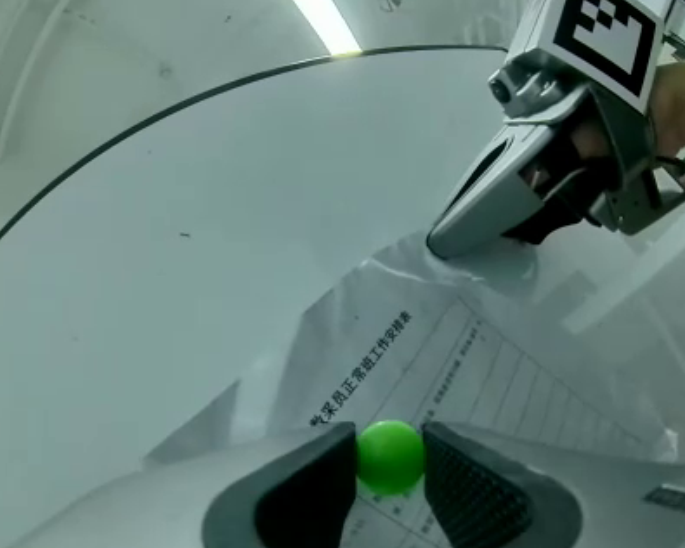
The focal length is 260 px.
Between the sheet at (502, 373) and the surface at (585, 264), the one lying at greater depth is the surface at (585, 264).
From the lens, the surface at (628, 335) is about 5.5 in away.
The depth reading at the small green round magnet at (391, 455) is 3.6 in.
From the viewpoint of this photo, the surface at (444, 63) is 15.4 in away.
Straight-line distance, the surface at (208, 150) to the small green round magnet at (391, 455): 12.7 in.
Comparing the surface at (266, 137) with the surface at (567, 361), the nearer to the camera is the surface at (567, 361).
